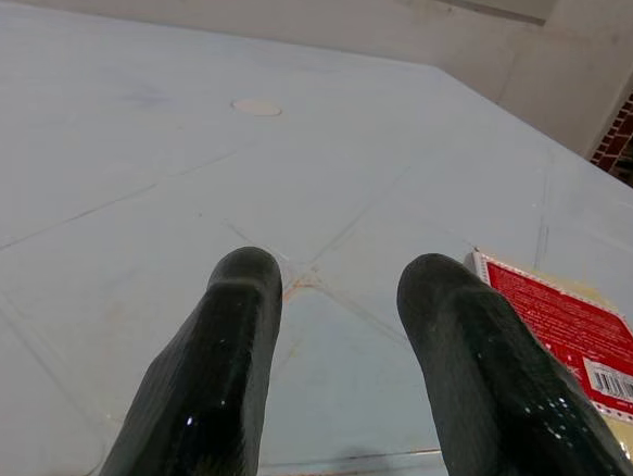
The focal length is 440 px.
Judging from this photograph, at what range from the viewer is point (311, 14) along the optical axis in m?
0.830

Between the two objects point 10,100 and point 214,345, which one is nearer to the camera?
point 214,345

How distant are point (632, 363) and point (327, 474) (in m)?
0.152

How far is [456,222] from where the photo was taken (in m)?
0.293

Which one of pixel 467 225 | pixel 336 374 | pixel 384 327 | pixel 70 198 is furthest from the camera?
pixel 467 225

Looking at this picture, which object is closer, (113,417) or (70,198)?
(113,417)

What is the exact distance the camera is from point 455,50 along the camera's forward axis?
0.866 m

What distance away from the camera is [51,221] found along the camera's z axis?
21.2 centimetres

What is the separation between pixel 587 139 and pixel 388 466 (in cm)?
111.9

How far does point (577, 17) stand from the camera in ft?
2.851

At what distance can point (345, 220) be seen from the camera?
0.269m

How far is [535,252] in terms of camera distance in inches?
10.88

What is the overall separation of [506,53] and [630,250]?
0.703m

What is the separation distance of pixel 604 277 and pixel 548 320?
88 millimetres

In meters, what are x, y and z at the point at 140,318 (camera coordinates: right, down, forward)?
(-0.069, 0.032, 0.171)

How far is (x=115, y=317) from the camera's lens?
0.554 feet

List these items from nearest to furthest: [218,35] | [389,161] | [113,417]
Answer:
[113,417]
[389,161]
[218,35]

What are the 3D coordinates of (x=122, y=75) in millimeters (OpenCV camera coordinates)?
(-196, -163, 434)

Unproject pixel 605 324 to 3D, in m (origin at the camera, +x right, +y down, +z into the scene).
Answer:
(0.142, 0.042, 0.216)

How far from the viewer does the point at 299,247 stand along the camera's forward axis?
234 mm

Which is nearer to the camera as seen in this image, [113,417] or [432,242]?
[113,417]

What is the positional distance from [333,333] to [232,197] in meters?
0.119

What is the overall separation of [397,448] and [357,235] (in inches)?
5.18
